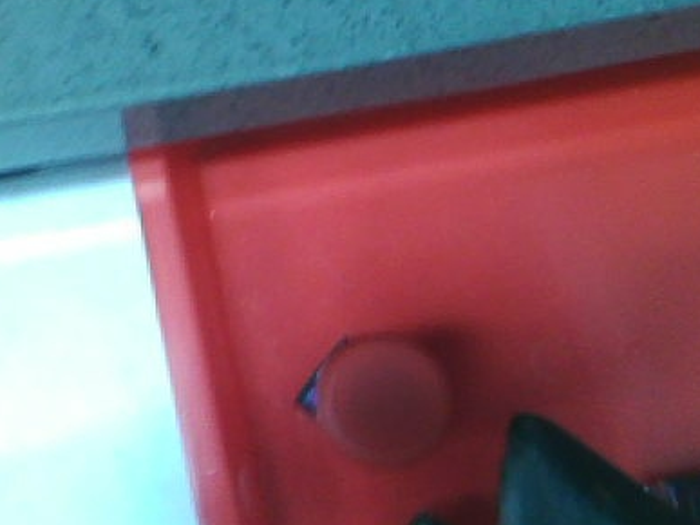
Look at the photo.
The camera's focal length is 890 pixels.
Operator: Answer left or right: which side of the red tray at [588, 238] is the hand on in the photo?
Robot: left
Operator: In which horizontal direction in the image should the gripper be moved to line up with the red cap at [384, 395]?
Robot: right
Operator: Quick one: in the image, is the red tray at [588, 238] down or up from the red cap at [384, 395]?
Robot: up
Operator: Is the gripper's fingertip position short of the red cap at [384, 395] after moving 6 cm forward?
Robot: yes
